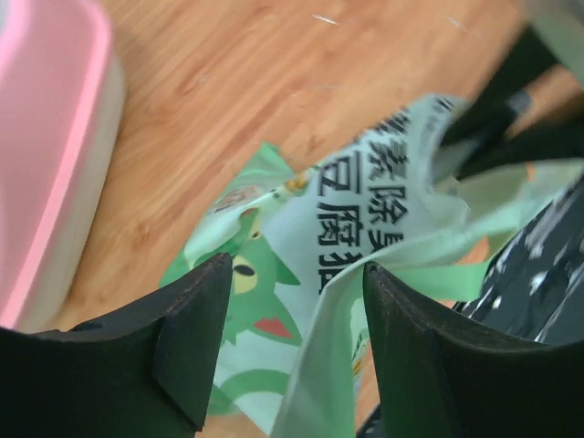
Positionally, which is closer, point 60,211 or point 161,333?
point 161,333

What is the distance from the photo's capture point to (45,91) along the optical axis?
0.903ft

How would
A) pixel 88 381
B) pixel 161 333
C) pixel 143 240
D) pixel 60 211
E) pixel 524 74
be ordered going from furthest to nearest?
1. pixel 143 240
2. pixel 60 211
3. pixel 524 74
4. pixel 161 333
5. pixel 88 381

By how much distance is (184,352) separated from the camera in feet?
0.285

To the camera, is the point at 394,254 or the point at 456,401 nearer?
the point at 456,401

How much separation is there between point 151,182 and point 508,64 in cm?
33.3

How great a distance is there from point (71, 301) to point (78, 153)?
14.9 cm

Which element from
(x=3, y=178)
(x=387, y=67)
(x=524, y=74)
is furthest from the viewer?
(x=387, y=67)

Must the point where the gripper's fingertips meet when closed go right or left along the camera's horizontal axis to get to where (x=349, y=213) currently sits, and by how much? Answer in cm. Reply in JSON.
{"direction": "right", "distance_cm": 3.1}

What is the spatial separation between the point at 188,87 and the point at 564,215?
409mm

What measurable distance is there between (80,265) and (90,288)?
0.087ft

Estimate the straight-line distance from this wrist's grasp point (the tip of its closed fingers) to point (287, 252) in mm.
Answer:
66

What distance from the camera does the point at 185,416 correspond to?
0.089m

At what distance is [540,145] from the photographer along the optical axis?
0.495 ft

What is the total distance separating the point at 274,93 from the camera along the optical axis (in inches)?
15.32

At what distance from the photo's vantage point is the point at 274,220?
0.731 feet

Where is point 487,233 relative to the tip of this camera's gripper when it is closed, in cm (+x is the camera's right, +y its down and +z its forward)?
(8.9, -1.3, 1.6)

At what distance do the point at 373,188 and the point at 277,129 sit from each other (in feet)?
0.648

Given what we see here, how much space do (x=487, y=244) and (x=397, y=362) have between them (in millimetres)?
105

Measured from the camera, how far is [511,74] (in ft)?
0.462

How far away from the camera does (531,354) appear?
0.043 metres

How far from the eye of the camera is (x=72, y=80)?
29.7 centimetres

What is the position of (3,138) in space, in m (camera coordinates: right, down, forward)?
(-0.208, -0.059, 0.248)

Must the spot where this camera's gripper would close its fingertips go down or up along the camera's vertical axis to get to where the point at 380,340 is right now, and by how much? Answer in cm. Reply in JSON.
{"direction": "down", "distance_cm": 1.7}

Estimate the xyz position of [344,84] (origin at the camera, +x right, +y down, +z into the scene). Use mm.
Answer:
(51, -150, 386)

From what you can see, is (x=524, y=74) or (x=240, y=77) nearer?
(x=524, y=74)

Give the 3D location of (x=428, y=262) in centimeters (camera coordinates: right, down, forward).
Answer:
(6.1, 1.9, 16.5)
